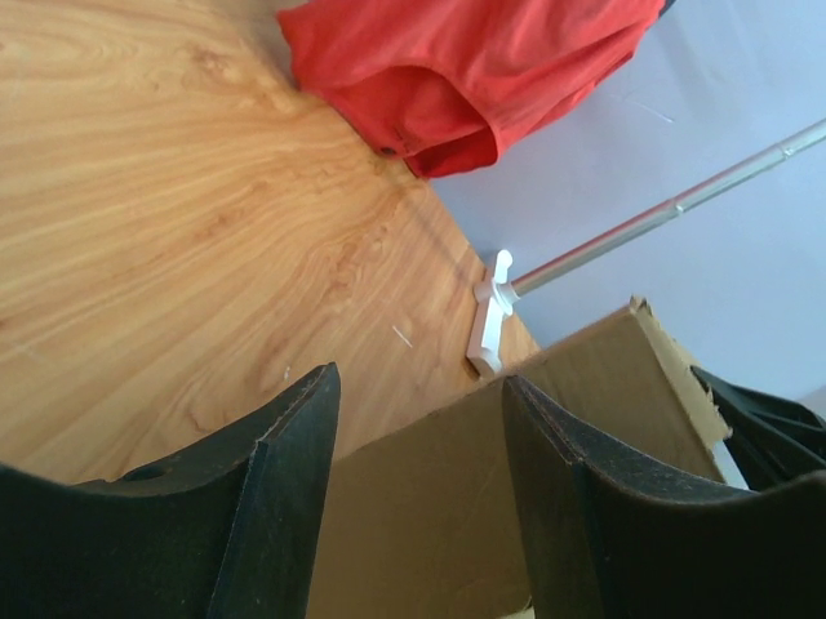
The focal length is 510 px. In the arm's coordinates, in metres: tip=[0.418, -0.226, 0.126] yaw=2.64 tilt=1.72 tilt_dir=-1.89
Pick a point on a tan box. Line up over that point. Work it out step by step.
Tan box: pixel (420, 540)
Spot straight below the gripper: (184, 511)
Gap right in the image ≈ 0.033 m
Gap up in the image ≈ -0.027 m
Image right, in the arm's axes = (cos(yaw), sin(yaw)) = (cos(2.64), sin(2.64)) = (-0.877, 0.481)
Image up, in the arm's axes = (-sin(yaw), cos(yaw)) = (-0.481, -0.877)
Move = gap right * image right + gap up * image up = 0.033 * (-0.877, 0.481) + (-0.027) * (-0.481, -0.877) = (-0.016, 0.040) m
New position = tip + move = (0.418, -0.226) + (-0.016, 0.040) = (0.402, -0.186) m
Distance to move = sqrt((-0.016)^2 + 0.040^2) = 0.043 m
Lined up to begin with (within 0.02 m)? 0.043 >= 0.02, so no
